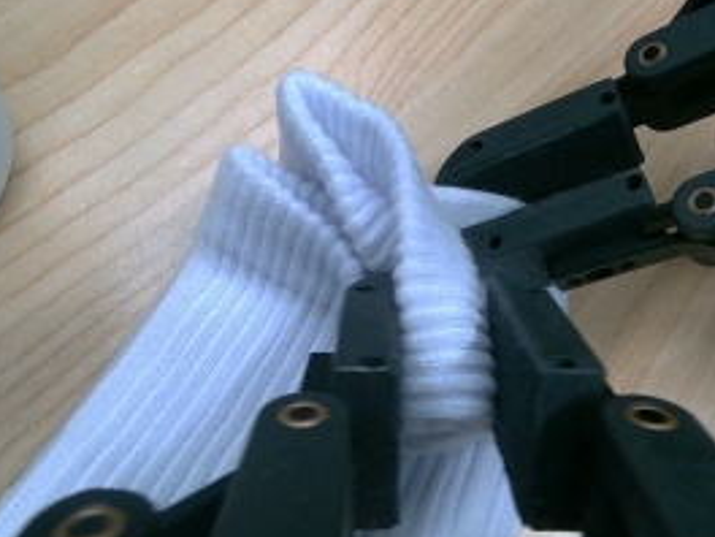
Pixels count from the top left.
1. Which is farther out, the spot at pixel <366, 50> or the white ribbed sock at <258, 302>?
The spot at pixel <366, 50>.
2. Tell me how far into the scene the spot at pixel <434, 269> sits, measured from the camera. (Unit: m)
Approx. 0.125 metres.
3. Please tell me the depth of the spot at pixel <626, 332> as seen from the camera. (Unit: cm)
Approx. 22.3 centimetres.
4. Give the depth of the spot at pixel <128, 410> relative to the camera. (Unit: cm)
Approx. 17.3 centimetres.
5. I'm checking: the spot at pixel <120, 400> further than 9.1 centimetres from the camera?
Yes.
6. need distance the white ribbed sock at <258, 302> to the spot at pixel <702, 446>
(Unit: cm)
Approx. 14.1 centimetres.
